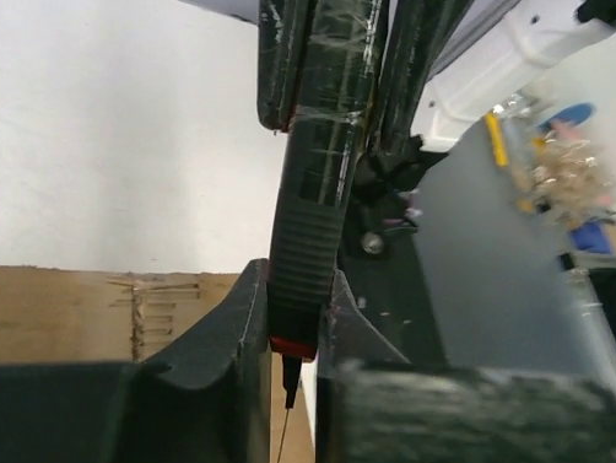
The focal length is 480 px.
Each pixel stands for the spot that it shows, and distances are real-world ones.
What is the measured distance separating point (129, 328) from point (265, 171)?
1.213 feet

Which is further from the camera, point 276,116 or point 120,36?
point 120,36

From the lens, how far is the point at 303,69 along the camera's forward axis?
10.6 cm

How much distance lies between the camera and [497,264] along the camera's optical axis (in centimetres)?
76.8

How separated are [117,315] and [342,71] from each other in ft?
0.57

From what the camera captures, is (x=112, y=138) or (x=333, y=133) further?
(x=112, y=138)

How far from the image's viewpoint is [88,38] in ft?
1.69

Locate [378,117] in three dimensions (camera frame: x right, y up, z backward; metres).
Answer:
(0.016, 0.027, -0.112)

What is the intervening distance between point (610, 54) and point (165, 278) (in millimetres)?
2738

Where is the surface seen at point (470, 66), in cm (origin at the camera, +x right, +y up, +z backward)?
(16.7, 16.9, -48.8)

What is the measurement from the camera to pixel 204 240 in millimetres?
491

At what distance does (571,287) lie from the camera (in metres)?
0.87

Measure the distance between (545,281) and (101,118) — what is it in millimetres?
740

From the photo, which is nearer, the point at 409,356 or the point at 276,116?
the point at 276,116

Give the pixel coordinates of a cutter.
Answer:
[309,192]

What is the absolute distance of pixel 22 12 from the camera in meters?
0.48

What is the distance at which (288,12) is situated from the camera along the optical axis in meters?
0.10

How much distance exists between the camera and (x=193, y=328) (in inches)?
3.68
